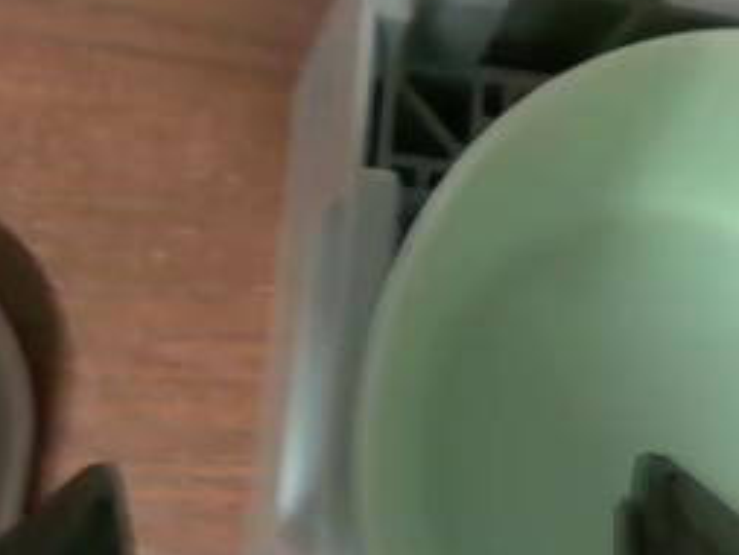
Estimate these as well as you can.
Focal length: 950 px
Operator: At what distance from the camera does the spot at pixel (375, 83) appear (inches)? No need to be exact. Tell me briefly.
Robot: The distance between the lens and the spot at pixel (375, 83) is 7 in.
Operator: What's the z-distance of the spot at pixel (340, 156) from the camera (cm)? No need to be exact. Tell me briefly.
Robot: The z-distance from the camera to the spot at pixel (340, 156) is 17 cm.
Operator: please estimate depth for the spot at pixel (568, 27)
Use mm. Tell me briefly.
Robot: The spot at pixel (568, 27) sits 231 mm from the camera.
